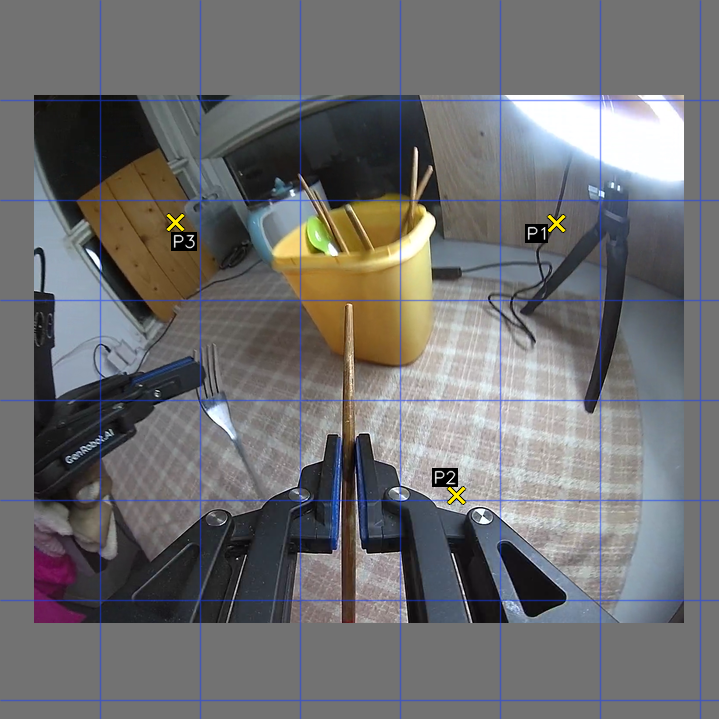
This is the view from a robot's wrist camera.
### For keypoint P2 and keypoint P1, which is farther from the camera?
keypoint P1

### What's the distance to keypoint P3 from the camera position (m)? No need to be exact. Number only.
0.53

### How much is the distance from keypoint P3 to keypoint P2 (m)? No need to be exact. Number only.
0.82

